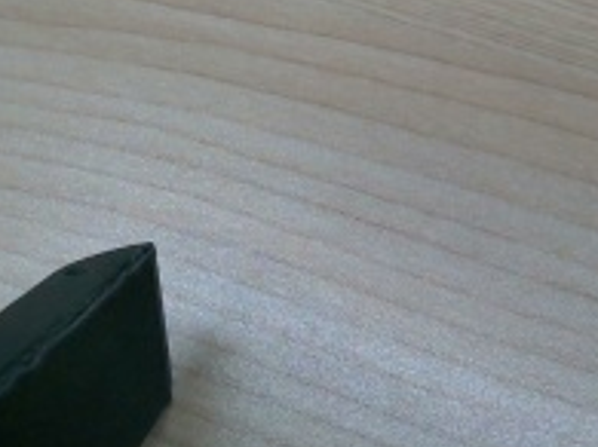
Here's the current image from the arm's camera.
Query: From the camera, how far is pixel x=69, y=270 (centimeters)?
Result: approx. 8 cm
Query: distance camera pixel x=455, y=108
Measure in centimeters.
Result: approx. 12 cm
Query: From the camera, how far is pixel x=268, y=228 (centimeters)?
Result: approx. 11 cm
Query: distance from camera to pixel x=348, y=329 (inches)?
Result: approx. 4 in
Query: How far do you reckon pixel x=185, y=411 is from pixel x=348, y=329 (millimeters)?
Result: approx. 27 mm
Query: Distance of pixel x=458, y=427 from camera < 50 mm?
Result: no
